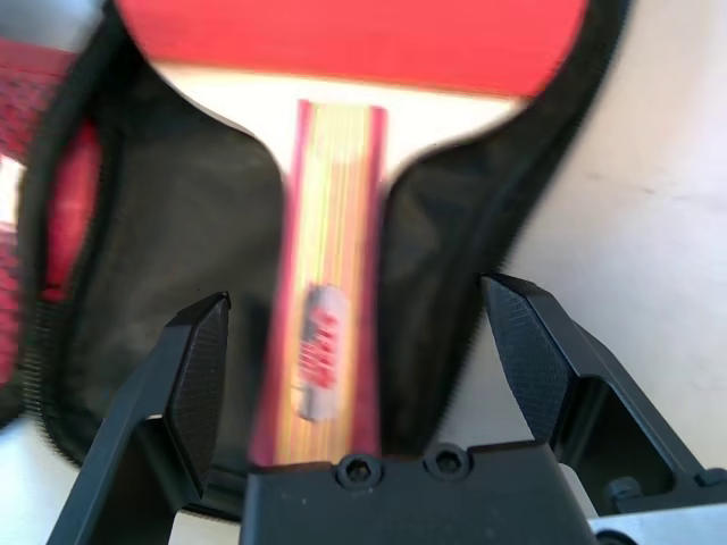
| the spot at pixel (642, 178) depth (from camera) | 13.6 cm. |
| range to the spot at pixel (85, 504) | 6.2 cm. |
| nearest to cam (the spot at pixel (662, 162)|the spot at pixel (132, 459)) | The spot at pixel (132, 459). |
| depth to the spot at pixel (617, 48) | 14.1 cm. |
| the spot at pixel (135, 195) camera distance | 14.8 cm. |
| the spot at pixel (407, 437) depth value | 13.6 cm. |
